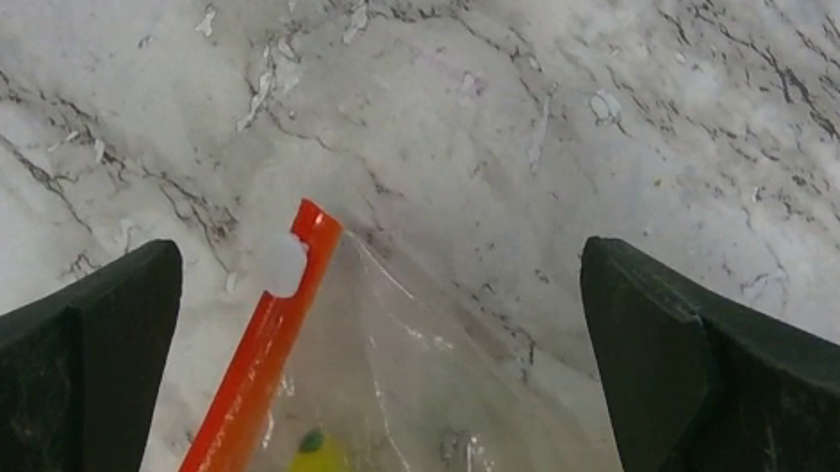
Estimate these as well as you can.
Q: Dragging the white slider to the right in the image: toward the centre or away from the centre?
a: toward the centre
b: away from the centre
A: a
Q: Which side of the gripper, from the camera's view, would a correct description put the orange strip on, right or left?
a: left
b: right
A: a
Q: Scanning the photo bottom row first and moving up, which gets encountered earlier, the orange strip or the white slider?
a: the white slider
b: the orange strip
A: b
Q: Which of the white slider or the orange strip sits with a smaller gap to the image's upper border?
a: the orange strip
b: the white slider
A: b
